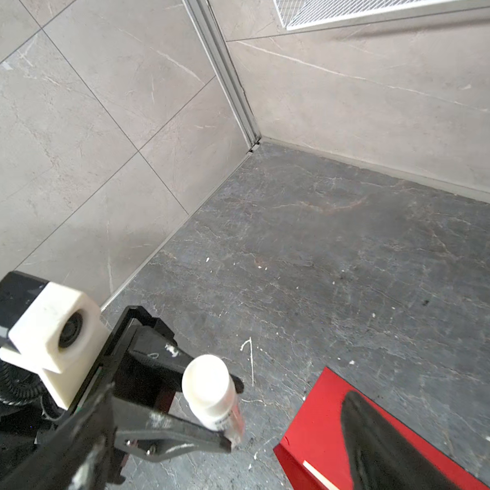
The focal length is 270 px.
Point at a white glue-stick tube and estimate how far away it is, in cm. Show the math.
Pixel: (208, 385)
Opposite edges: (192, 412), (235, 393)
Size in the image = sqrt((235 - 192)^2 + (412 - 393)^2) = 47 px
Real size: about 2.2 cm
Depth = focal length * real size / size in the image = 270 * 2.2 / 47 = 12.6 cm
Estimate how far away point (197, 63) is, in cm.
65.6
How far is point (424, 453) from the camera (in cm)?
28.8
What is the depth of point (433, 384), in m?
0.315
